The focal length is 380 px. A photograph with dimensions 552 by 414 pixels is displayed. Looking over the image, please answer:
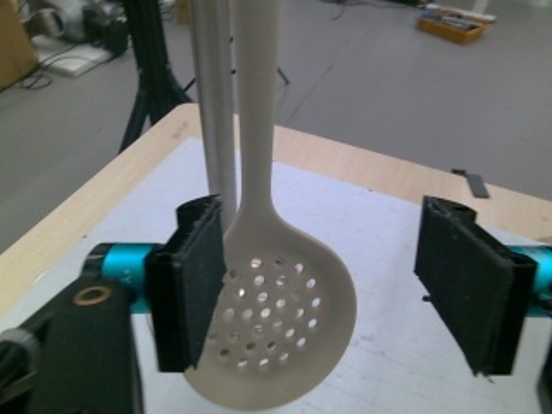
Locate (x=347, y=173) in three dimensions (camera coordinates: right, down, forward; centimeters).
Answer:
(9.4, -4.4, 49.0)

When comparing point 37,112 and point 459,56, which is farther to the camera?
point 459,56

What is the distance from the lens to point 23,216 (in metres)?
1.229

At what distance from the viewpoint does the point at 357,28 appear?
8.150ft

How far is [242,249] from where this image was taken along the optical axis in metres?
0.182

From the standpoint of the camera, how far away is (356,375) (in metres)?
0.297

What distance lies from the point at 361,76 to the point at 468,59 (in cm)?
76.0

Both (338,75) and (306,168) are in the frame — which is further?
(338,75)

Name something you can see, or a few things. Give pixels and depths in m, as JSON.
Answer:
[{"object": "perforated bowl", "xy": [278, 328], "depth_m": 0.190}]

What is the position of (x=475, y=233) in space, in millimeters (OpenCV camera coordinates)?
(42, 6, 78)

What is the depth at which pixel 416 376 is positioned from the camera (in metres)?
0.297

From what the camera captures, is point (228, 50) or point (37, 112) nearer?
point (228, 50)

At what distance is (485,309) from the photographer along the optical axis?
71mm

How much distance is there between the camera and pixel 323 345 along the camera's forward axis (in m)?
0.197

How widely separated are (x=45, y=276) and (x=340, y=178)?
339 mm

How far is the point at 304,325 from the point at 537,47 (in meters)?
2.996

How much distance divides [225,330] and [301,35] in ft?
8.114

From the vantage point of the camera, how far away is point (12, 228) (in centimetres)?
119.3
